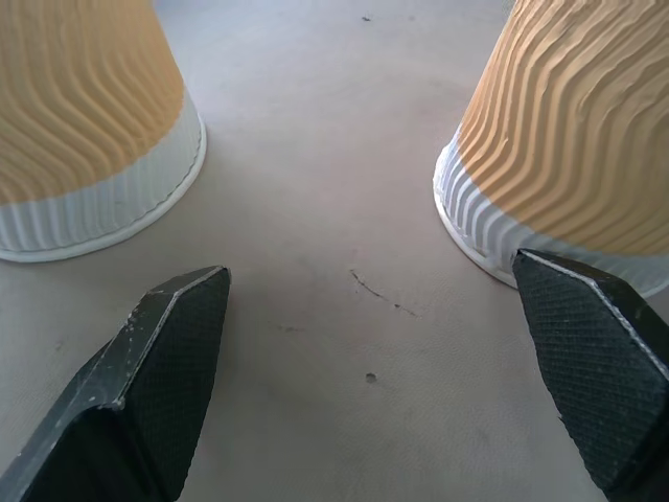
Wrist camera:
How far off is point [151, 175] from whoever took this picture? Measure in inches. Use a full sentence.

Measured from the camera, point [151, 175] is 4.3 inches away.

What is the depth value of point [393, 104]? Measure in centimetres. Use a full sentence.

The distance between the lens and point [393, 104] is 15.1 centimetres.

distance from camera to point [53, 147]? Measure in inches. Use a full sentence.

The camera is separated from point [53, 147] by 3.6 inches.

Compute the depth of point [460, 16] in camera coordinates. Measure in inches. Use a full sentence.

From the lens, point [460, 16] is about 7.6 inches away.

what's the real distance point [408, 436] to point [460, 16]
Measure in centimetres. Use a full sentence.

The estimated distance from point [460, 16] to point [408, 436] is 19.0 centimetres.

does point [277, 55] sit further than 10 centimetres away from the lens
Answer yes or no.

Yes

